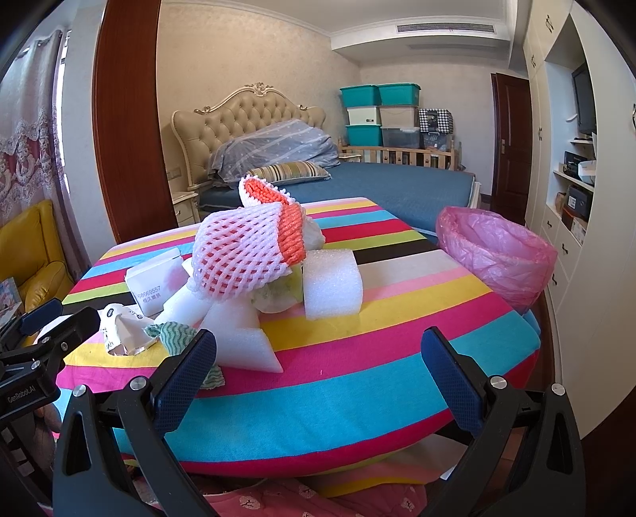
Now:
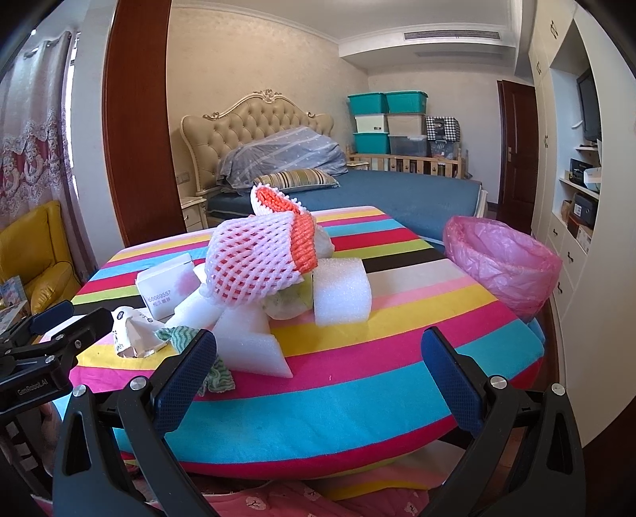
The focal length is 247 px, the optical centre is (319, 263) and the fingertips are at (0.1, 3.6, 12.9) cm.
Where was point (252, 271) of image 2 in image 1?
[239, 264]
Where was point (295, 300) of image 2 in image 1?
[284, 294]
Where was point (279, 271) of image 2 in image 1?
[266, 263]
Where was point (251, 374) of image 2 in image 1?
[241, 370]
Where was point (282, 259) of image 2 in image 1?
[269, 251]
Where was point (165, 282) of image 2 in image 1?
[154, 278]
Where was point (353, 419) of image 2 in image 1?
[344, 416]
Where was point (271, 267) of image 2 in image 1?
[258, 259]
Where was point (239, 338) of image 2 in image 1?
[227, 333]
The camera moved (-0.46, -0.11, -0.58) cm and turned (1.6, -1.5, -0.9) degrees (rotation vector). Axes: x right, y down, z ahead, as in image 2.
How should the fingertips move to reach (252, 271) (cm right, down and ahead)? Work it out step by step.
In image 1: (239, 264)
Lens distortion: small
Without the rotation = (239, 264) rotated by (-1.6, 1.5, 0.9) degrees = (246, 270)
Shift in x = 246 − 252 = -6 px, too small to triangulate
Estimated depth ≈ 20.3 cm
Right of the camera = (x − centre x) × depth / focal length = (252 − 319) × 20.3 / 247 = -5.5 cm
Down from the camera = (y − centre y) × depth / focal length = (271 − 263) × 20.3 / 247 = 0.7 cm
From the fingertips = (right, down, depth) − fingertips = (-5.5, 0.7, 20.3) − (0.1, 3.6, 12.9) = (-5.6, -2.9, 7.4) cm
If I closed now, would that point be between the fingertips? no
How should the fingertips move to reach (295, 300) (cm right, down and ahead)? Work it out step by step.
In image 1: (284, 294)
Lens distortion: small
Without the rotation = (284, 294) rotated by (-1.6, 1.5, 0.9) degrees = (290, 300)
Shift in x = 290 − 295 = -5 px, too small to triangulate
Estimated depth ≈ 26.3 cm
Right of the camera ≈ -2.6 cm
Down from the camera ≈ 4.1 cm
From the fingertips = (right, down, depth) − fingertips = (-2.6, 4.1, 26.3) − (0.1, 3.6, 12.9) = (-2.7, 0.5, 13.4) cm
If I closed now, would that point be between the fingertips? no
